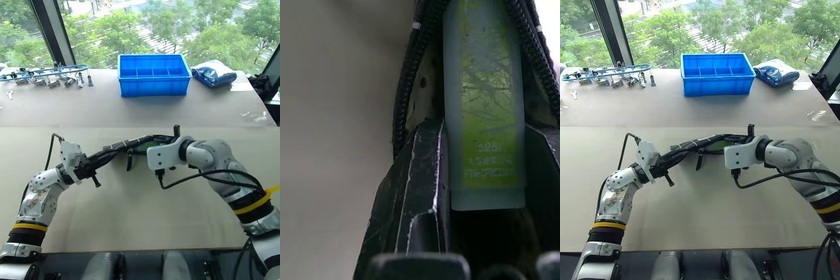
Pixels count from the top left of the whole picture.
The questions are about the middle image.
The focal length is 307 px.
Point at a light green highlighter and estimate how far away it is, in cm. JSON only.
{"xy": [482, 94], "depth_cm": 8.9}
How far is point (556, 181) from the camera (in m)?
0.06
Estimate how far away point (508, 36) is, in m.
0.09
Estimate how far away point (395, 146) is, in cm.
10.0
